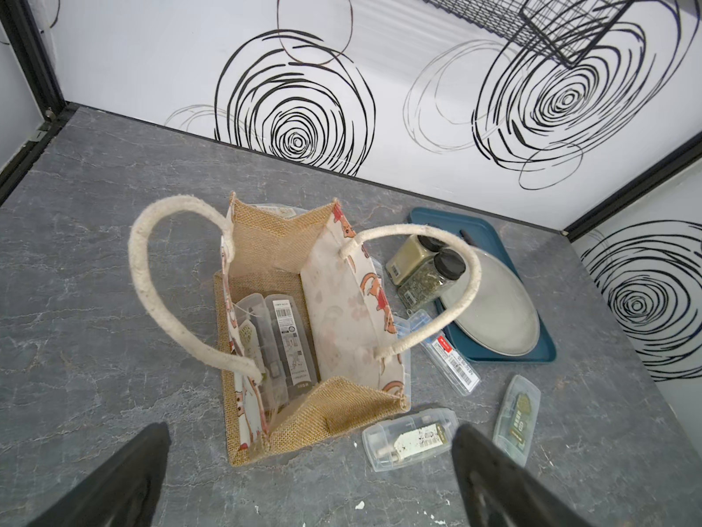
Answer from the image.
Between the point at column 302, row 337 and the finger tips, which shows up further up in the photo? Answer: the point at column 302, row 337
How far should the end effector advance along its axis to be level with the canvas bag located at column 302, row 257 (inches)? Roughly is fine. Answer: 12 inches
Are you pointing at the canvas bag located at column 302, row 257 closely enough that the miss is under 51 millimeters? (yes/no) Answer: no
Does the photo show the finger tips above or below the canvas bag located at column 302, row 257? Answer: below
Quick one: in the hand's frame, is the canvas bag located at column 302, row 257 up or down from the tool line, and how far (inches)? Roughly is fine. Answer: down 3 inches
